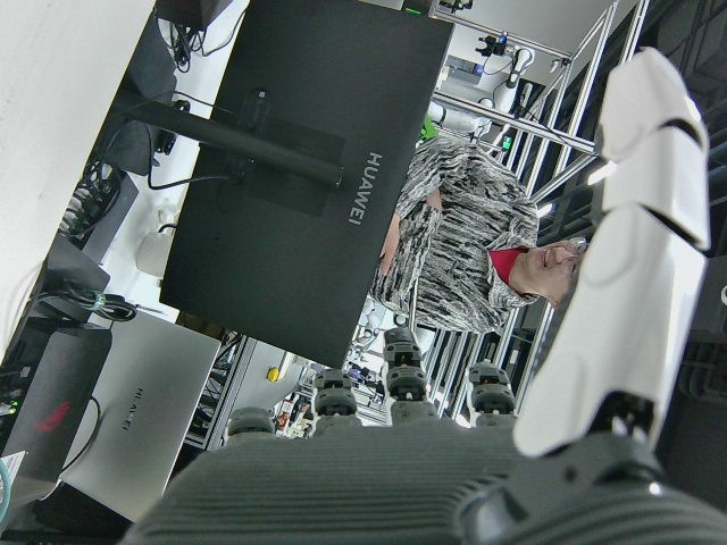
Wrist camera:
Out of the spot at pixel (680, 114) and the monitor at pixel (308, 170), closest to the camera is the spot at pixel (680, 114).
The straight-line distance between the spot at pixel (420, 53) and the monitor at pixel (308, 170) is 243 millimeters.
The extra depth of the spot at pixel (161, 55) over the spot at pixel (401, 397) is 572 millimeters.
